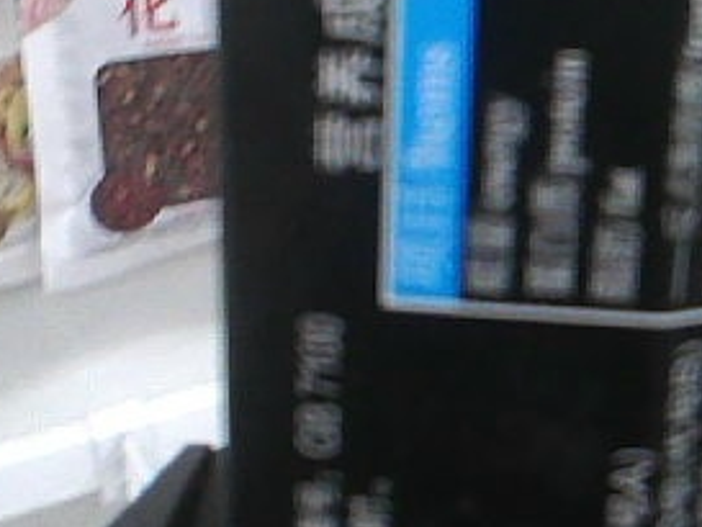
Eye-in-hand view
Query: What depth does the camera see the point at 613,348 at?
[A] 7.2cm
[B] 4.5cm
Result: [A]
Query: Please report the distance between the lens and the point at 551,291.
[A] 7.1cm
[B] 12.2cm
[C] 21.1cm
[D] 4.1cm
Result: [A]
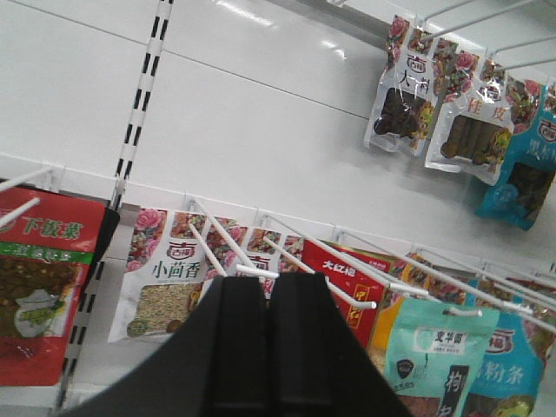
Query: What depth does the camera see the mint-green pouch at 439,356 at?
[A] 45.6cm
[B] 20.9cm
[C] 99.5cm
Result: [A]
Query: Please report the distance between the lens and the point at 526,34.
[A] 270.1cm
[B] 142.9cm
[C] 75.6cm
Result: [C]
